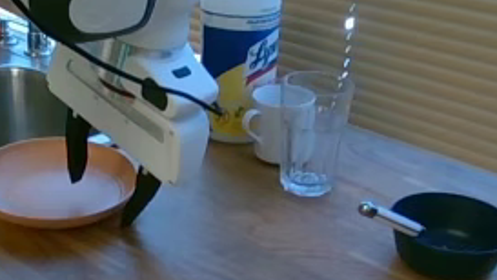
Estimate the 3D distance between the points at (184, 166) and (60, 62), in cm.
18.0
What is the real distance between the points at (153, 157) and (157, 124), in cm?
3.4
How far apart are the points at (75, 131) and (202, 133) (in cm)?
17.0
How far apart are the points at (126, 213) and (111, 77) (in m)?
0.163
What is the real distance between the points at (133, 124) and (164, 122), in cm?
5.3
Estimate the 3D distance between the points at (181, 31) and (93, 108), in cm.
13.5
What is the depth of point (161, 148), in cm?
68.4
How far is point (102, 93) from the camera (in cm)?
71.5
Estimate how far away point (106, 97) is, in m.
0.714
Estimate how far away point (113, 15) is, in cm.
56.6
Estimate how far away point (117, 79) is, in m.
0.655
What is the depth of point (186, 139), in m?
0.658
